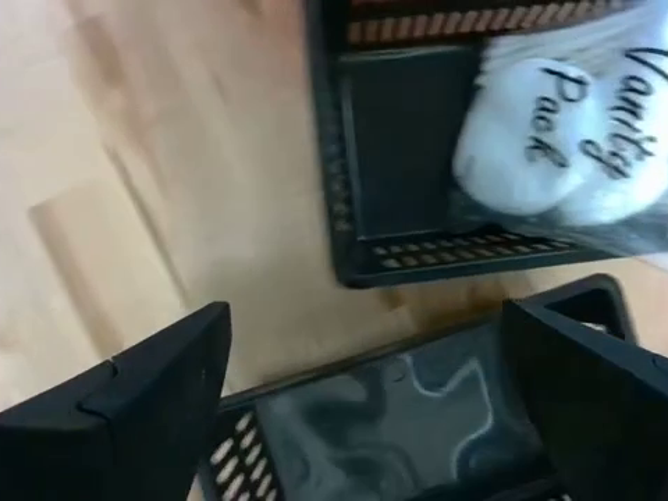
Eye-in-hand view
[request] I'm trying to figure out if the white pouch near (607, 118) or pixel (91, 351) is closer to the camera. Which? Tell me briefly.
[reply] Closer: the white pouch near (607, 118)
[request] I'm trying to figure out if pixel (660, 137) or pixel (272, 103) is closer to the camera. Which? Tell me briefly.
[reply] Closer: pixel (660, 137)
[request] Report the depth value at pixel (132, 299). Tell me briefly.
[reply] The camera is 19.8 cm from pixel (132, 299).
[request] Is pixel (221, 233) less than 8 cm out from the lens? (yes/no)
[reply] No.
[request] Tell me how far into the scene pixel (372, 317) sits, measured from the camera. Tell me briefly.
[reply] Its depth is about 20.4 cm.
